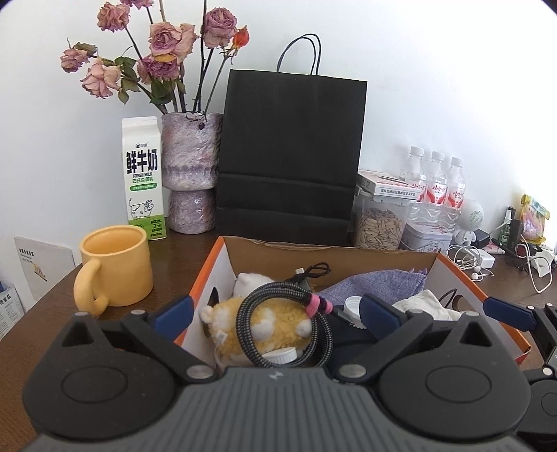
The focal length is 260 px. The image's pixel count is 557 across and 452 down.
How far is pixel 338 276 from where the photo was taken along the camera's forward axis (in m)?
0.35

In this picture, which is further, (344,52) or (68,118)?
(68,118)

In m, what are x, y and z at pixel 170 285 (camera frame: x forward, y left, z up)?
(0.338, 0.149, -0.074)

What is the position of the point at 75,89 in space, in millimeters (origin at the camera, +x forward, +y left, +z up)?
(487, 575, 407)

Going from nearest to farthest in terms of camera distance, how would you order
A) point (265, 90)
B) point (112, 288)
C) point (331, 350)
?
point (331, 350), point (112, 288), point (265, 90)

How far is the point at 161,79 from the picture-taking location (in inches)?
13.94

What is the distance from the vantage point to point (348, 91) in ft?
1.29

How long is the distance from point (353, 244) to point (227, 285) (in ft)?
0.96

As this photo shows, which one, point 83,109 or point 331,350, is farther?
point 83,109

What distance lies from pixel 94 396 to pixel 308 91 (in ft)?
1.57

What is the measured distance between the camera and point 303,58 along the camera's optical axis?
46.2 cm

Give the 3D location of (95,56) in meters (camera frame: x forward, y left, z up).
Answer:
(0.328, 0.359, 0.348)

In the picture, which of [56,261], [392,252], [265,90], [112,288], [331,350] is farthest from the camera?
[56,261]

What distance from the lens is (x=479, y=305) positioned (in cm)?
23.5

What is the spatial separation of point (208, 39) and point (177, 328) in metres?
0.41

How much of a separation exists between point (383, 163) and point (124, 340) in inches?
23.24

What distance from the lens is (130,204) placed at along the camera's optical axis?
0.41 meters

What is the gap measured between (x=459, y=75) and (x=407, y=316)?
2.280 ft

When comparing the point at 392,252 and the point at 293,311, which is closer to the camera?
the point at 293,311

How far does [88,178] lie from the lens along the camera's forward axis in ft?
1.91

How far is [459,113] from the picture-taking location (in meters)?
0.48

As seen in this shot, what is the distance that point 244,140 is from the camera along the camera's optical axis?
441 mm

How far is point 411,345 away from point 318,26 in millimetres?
617
